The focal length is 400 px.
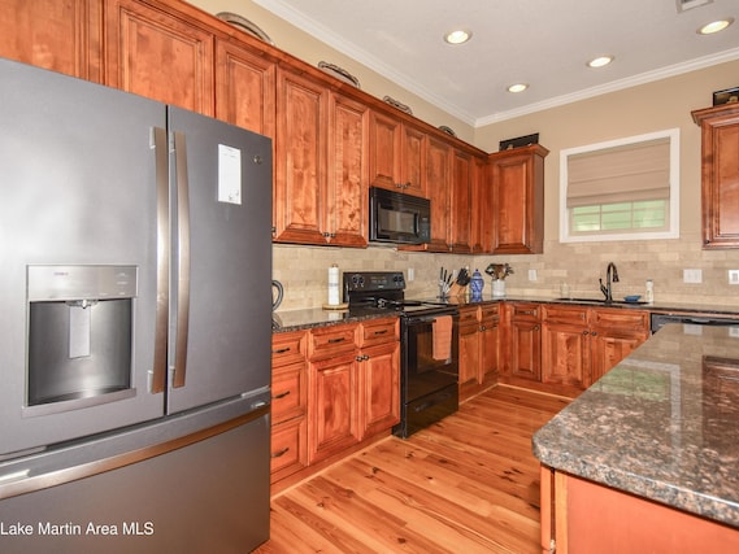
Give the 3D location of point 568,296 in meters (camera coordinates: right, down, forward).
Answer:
(2.02, 0.20, 4.13)

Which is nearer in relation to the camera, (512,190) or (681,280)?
(681,280)

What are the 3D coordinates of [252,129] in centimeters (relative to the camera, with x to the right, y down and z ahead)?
(-66, -83, 225)

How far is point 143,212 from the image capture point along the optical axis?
1323mm

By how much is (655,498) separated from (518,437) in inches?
101

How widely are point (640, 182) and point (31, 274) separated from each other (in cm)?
453

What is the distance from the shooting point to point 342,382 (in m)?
2.42

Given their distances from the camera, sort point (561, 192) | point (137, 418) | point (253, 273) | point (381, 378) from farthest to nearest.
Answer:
point (561, 192) → point (381, 378) → point (253, 273) → point (137, 418)

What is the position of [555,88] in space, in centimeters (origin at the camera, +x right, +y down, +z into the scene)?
(184, -186, 401)

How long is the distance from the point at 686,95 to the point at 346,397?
391 cm

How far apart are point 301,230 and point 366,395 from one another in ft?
3.69

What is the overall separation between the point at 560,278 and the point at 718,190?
146 centimetres

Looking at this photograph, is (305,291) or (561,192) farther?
(561,192)

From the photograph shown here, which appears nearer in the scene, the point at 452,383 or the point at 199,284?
the point at 199,284

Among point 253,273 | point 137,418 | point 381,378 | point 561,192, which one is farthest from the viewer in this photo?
point 561,192

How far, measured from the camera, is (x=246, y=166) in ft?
5.33

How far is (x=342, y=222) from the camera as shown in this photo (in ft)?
9.14

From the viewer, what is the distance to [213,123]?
152cm

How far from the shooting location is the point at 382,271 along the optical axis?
11.4 ft

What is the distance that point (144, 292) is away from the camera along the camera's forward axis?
4.33 feet

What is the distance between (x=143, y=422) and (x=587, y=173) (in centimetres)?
438

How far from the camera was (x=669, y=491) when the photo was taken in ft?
1.70

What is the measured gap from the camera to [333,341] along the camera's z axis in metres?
2.35
